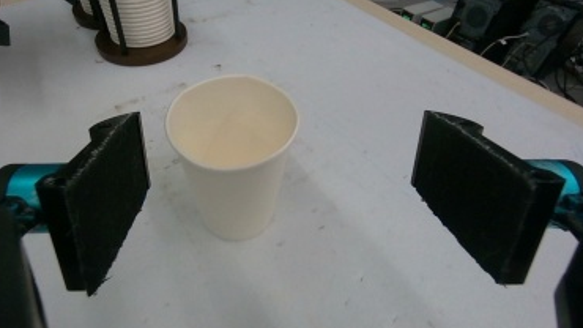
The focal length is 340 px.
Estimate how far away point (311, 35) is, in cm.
43.5
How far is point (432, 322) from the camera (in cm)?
19.9
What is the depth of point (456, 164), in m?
0.088
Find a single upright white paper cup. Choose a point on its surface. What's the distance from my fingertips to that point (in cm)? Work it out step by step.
Where the fingertips would meet: pixel (280, 169), depth ~ 11.2 cm
Single upright white paper cup: pixel (232, 153), depth ~ 23.8 cm
Forward = object depth - fingertip depth = 23.8 - 11.2 = 12.6 cm
Right of the fingertips ~ -2.3 cm
Down from the fingertips ~ -0.3 cm
Straight-line distance = sqrt(forward**2 + right**2 + down**2) = sqrt(12.6**2 + (-2.3)**2 + (-0.3)**2) = 12.8 cm
